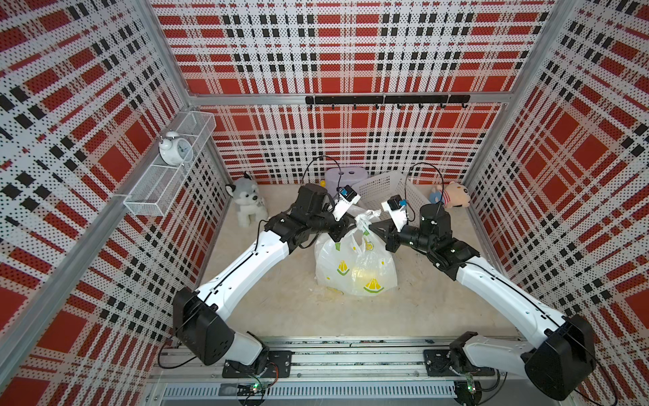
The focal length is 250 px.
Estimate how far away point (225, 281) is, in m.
0.444
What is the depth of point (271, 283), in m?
0.919
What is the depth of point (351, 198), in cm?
64.3
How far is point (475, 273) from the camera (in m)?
0.517
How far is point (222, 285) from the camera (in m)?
0.440
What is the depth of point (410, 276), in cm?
93.1
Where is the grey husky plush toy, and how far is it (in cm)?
(251, 206), 101.4 cm
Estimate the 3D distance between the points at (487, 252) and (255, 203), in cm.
97.0
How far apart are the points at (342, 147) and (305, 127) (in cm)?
19.1
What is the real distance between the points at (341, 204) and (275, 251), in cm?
22.0
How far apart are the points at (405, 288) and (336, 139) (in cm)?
67.2
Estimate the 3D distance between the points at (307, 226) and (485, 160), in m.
0.953
